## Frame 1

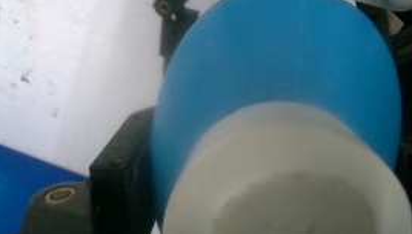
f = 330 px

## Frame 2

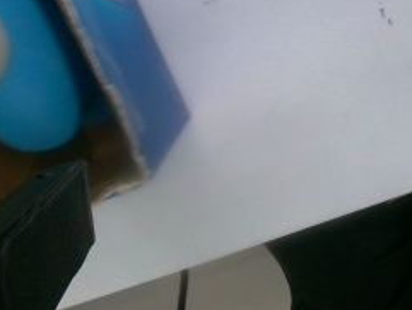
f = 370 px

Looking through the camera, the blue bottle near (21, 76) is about 0.151 meters away.
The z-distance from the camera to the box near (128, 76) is 0.194 meters.
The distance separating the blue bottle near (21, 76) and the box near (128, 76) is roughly 0.056 meters.
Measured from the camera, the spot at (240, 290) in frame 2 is 1.112 meters away.
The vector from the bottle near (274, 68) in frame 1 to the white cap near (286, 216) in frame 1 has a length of 0.031 meters.
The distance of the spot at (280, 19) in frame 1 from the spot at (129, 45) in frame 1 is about 0.241 meters.
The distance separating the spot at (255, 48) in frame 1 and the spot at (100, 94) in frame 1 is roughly 0.265 meters.
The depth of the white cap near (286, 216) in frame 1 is 0.055 meters.
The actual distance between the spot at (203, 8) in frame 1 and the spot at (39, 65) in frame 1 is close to 0.162 meters.
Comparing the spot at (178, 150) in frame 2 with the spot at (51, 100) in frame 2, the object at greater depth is the spot at (178, 150) in frame 2.
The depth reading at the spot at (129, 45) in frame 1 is 0.297 meters.
